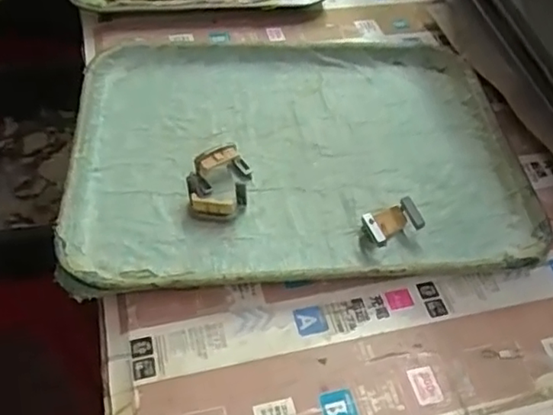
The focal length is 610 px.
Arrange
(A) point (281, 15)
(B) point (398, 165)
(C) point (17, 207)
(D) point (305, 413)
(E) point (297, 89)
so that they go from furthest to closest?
(C) point (17, 207)
(A) point (281, 15)
(E) point (297, 89)
(B) point (398, 165)
(D) point (305, 413)

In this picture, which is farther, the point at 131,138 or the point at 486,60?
the point at 486,60

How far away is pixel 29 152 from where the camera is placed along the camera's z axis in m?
0.814

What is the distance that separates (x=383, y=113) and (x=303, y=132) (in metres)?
0.075

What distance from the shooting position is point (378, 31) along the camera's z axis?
2.038 ft

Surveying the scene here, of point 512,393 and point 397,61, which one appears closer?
point 512,393

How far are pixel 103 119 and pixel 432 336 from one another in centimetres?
30.3

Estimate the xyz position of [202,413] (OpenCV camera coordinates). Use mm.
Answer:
(-42, 117, 350)

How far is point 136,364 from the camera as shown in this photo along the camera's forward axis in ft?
1.215

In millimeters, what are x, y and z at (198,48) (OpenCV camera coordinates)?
(-68, -140, 542)

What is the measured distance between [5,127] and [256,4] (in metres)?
0.422

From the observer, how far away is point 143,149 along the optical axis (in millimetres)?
484

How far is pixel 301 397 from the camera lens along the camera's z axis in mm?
359

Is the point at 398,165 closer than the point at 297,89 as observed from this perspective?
Yes

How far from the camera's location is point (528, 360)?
380 millimetres

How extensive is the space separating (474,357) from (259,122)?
0.254 metres

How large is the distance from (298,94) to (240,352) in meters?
0.247

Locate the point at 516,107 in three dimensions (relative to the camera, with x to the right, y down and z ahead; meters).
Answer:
(0.204, -0.085, 0.512)

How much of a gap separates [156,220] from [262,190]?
81 millimetres

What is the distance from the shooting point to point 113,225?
0.432 m

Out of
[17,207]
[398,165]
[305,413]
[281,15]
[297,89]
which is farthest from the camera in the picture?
[17,207]

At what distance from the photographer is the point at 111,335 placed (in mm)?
388

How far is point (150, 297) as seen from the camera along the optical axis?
0.401 meters
